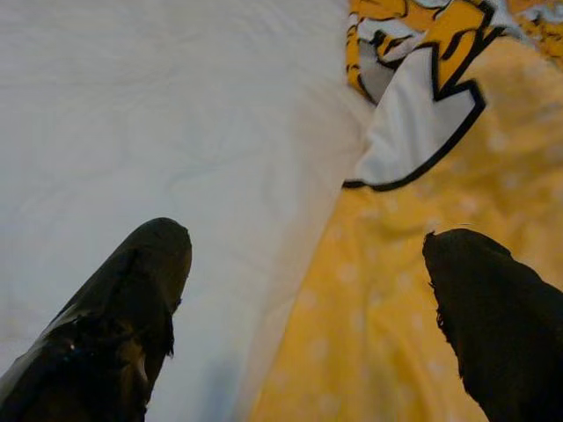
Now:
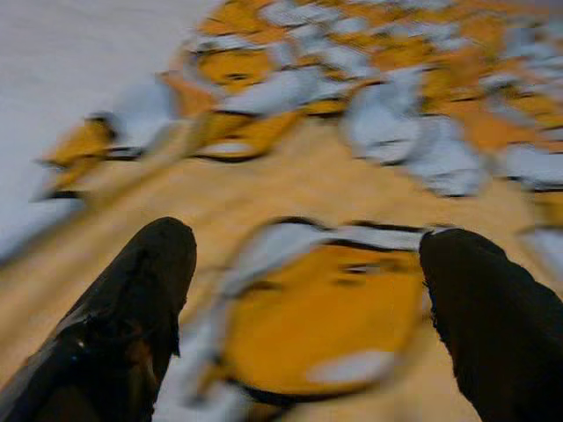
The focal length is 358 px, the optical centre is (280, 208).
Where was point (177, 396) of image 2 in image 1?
out of view
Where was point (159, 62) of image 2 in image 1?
[338, 49]
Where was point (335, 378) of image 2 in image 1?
out of view
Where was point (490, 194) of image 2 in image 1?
out of view
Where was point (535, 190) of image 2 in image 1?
out of view
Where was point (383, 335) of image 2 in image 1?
out of view
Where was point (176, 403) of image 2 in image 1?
out of view
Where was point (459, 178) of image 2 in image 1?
out of view
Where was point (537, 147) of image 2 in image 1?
out of view
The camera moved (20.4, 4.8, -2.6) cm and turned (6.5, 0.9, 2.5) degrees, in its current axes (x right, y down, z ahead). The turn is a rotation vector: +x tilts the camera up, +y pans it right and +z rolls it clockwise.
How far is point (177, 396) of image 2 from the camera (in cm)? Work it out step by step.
Match in image 1: out of view, so can't triangulate
Depth by eye ~ 17.4 cm
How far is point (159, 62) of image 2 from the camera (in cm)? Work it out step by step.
Match in image 1: (338, 49)
Lens distortion: small
With the camera's turn undone = (338, 49) rotated by (-6.5, -0.9, -2.5) degrees = (324, 94)
Shift in x = 324 - 159 = 165 px
Pixels from centre = 324 - 280 = 44 px
Depth = (focal length * move right - pixels from centre * move ahead) / shift = (358 * 20.4 - 44 * (-2.6)) / 165 = (7303.2 - (-114.4)) / 165 = 7417.6 / 165 = 45.0 cm
